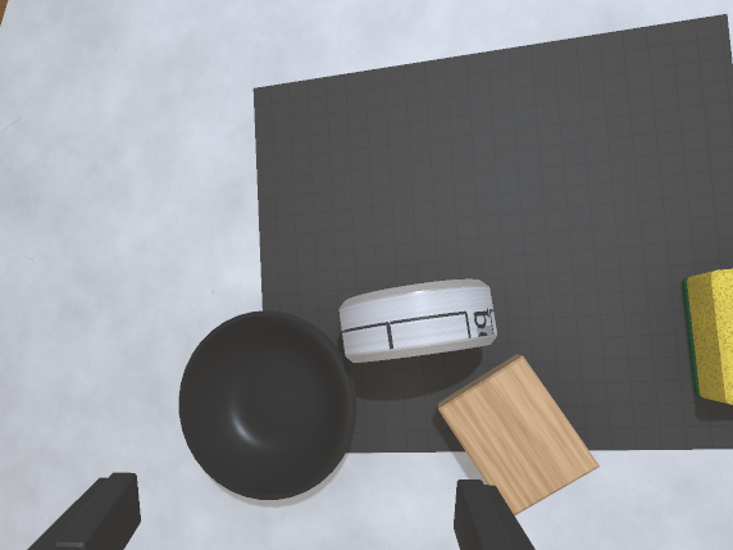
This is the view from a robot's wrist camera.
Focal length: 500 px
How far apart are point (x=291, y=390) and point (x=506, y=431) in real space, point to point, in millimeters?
roughly 139 millimeters
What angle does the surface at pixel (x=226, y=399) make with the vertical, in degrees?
roughly 54°
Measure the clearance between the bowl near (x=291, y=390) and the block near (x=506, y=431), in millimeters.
roughly 48 millimeters
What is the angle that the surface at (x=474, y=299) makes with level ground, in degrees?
roughly 50°
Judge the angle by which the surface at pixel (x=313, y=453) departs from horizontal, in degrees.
roughly 45°
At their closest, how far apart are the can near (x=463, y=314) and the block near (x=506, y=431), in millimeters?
roughly 17 millimeters
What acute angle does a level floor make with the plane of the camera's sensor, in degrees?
roughly 11°
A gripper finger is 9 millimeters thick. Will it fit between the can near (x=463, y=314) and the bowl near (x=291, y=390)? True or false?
false
